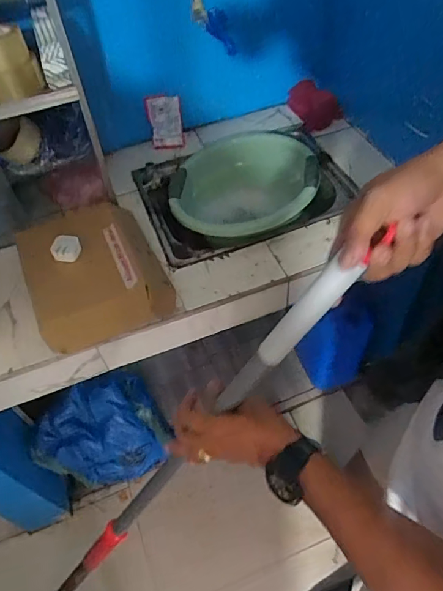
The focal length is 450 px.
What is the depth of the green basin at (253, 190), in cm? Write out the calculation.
Edge pixels: (169, 203), (319, 166)
True span ≈ 38.2 cm
Span in pixels = √((319 − 169)² + (203 − 166)²) = 154 px
Depth = focal length × true span / span in pixels = 450 × 38.2 / 154 = 111.6 cm
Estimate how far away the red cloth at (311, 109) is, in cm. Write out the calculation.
Edge pixels: (296, 83), (329, 126)
True span ≈ 14.5 cm
Span in pixels = √((329 − 296)² + (126 − 83)²) = 54 px
Depth = focal length × true span / span in pixels = 450 × 14.5 / 54 = 120.8 cm
